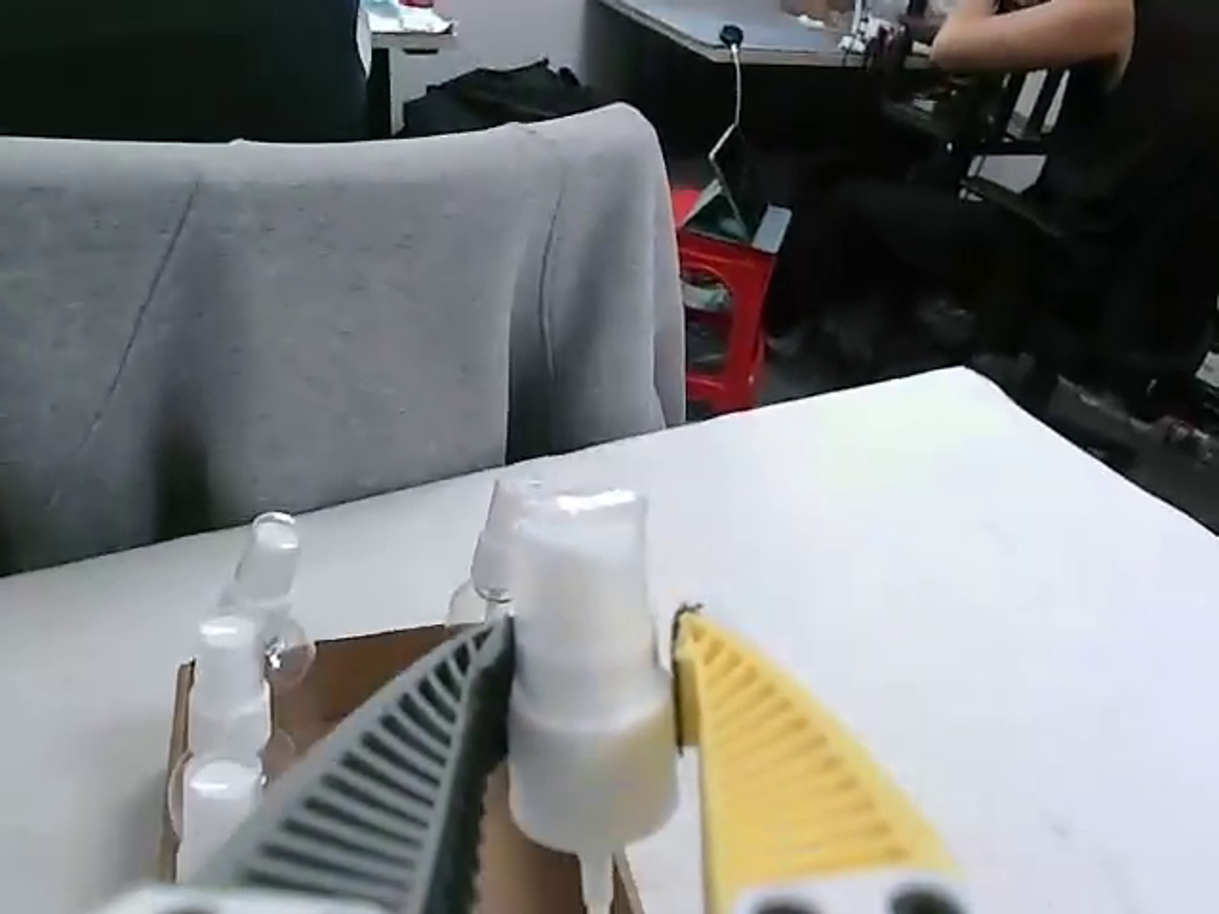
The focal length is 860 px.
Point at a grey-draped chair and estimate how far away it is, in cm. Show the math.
Position in the image: (324, 286)
Opposite edges: (326, 145), (345, 499)
Size in pixels = sqrt((345 - 326)^2 + (499 - 145)^2) = 355 px
True size: about 21.7 cm
Distance from the camera = focal length * true size / size in pixels = 860 * 21.7 / 355 = 52.6 cm
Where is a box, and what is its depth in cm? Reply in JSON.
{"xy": [362, 667], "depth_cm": 38.9}
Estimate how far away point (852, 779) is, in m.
0.09
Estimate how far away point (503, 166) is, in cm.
50.4
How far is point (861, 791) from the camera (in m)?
0.09
